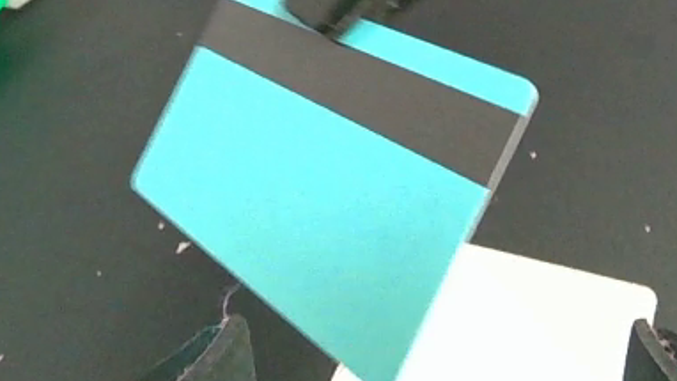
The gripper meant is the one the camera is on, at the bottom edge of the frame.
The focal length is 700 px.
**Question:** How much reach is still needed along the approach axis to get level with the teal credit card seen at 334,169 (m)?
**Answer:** In the gripper's forward direction, the gap from the tips to the teal credit card seen at 334,169 measures 0.034 m.

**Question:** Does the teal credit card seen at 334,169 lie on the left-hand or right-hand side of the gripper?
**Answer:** Compared with the jaws, the teal credit card seen at 334,169 is off to the left.

